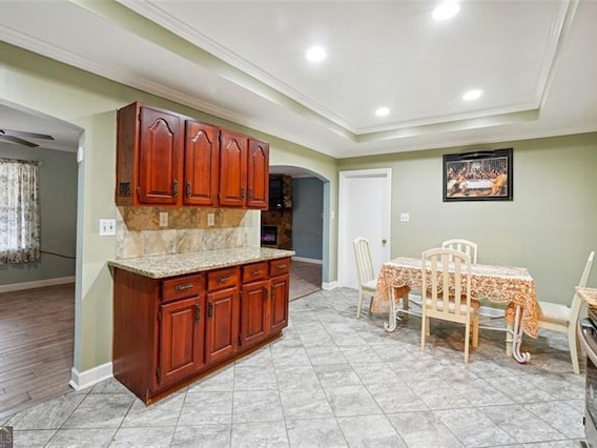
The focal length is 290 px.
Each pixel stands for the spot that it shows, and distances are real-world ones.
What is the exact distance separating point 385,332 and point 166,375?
94.8 inches

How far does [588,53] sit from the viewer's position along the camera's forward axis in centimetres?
208

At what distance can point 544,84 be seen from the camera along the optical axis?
2.82 meters

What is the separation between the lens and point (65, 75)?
2.05 m

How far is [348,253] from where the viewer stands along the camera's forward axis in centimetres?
560

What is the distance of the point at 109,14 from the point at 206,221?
1864mm

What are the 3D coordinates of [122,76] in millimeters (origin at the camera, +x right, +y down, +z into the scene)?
(-1438, -1203, 2323)

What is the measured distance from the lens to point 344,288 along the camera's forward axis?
5453 millimetres

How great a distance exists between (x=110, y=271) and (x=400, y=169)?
4.39 metres

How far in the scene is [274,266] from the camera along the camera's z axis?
2.99 meters

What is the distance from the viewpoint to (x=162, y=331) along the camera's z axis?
6.59 ft

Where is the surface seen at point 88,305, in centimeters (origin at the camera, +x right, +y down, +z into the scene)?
(-163, 63, 220)

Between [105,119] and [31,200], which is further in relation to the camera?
[31,200]

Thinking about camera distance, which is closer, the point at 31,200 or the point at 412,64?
the point at 412,64

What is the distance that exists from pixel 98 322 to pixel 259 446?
157cm

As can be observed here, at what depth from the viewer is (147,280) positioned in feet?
6.61

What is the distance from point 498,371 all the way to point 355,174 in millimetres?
3587

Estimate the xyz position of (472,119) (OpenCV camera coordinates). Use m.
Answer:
(2.20, -1.33, 3.85)

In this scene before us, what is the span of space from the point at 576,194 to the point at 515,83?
6.21 ft

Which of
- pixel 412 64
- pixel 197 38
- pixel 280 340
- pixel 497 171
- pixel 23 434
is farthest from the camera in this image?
pixel 497 171

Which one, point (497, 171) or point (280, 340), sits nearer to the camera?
point (280, 340)

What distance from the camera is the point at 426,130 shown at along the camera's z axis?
4.15 meters

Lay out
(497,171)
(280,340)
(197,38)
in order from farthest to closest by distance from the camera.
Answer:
(497,171) > (280,340) > (197,38)
